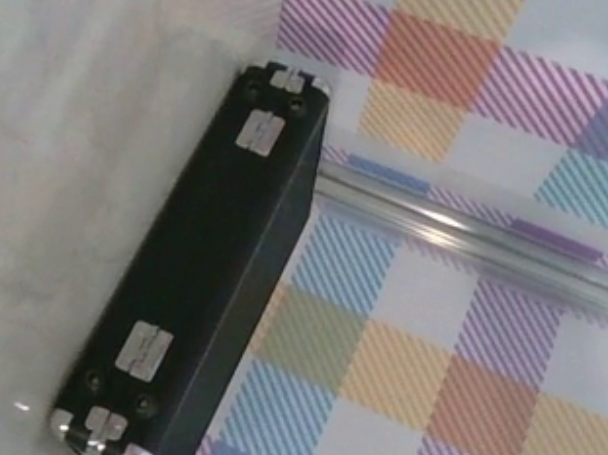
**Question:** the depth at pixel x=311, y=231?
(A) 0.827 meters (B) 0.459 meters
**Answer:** (A)

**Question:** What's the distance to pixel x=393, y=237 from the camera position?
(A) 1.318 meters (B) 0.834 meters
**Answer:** (B)

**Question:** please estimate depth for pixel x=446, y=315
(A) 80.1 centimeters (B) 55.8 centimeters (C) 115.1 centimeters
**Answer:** (A)

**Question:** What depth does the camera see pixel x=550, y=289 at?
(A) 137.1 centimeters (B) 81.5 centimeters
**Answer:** (B)

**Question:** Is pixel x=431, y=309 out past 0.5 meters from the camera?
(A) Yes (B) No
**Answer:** (A)

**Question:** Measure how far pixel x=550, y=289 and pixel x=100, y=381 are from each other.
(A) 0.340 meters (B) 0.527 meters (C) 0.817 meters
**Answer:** (B)

